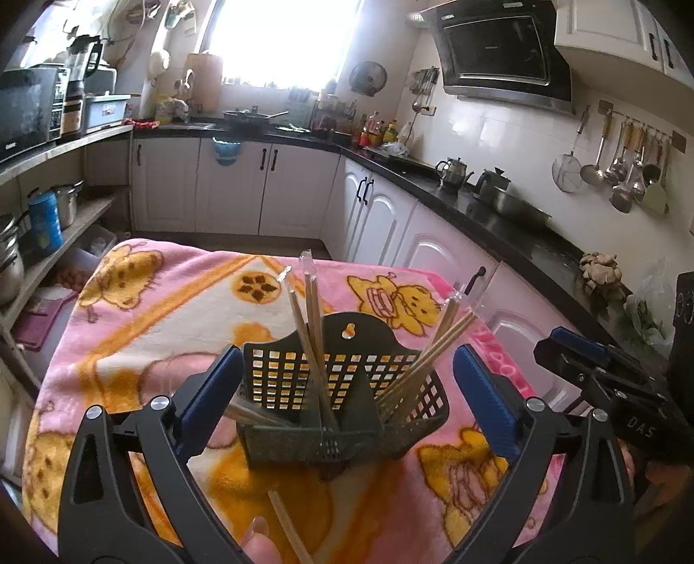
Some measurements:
(1) Along the viewing direction, how far away is the caddy at pixel column 343, row 391? Answer in a sentence.
Solution: Seen from the camera, the caddy at pixel column 343, row 391 lies at a depth of 26.4 centimeters.
(2) Along the viewing direction, how far away is pixel column 204, row 165? Answer in a sentence.
Solution: Seen from the camera, pixel column 204, row 165 lies at a depth of 124.3 centimeters.
(3) Along the viewing direction, how far away is the blanket at pixel column 182, row 313? Answer in a sentence.
Solution: Seen from the camera, the blanket at pixel column 182, row 313 lies at a depth of 35.5 centimeters.
(4) Along the viewing direction, how far away is pixel column 371, row 106? Answer in a sentence.
Solution: Seen from the camera, pixel column 371, row 106 lies at a depth of 179.6 centimeters.
(5) Along the viewing direction, how far away is pixel column 398, row 170? Answer in a sentence.
Solution: Seen from the camera, pixel column 398, row 170 lies at a depth of 105.1 centimeters.
